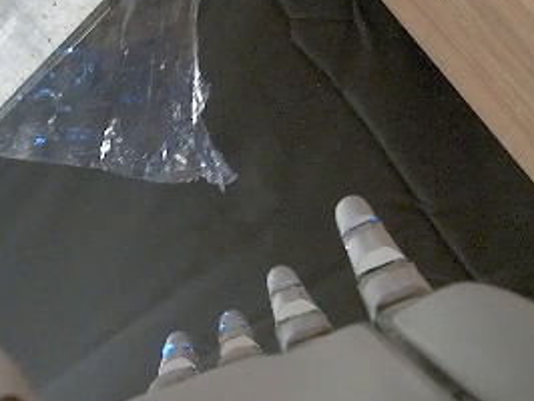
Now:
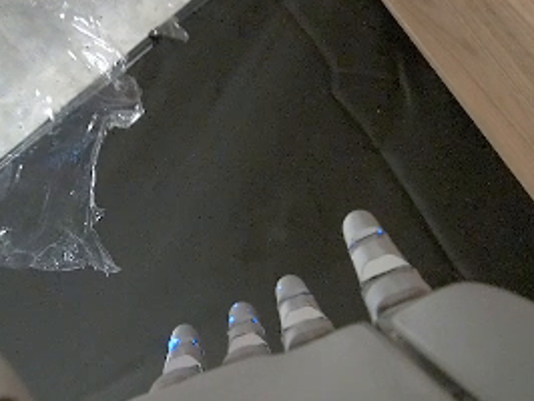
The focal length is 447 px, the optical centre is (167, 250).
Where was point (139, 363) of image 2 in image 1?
[129, 320]
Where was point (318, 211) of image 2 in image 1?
[287, 157]
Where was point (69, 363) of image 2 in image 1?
[61, 330]
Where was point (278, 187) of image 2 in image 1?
[246, 136]
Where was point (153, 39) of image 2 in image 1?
[111, 0]
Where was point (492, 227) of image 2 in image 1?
[446, 150]
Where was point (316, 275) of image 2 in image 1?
[288, 215]
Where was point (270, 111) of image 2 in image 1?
[232, 62]
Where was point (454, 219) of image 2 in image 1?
[412, 147]
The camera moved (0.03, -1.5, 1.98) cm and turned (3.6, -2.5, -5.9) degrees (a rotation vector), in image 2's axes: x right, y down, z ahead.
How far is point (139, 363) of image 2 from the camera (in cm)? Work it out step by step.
Match in image 1: (129, 320)
Lens distortion: small, but non-square pixels can throw off triangulation
Depth by eye ≈ 58.2 cm
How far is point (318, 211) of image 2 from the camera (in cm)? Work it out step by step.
Match in image 1: (287, 157)
Lens distortion: small, but non-square pixels can throw off triangulation
Depth by eye ≈ 53.8 cm
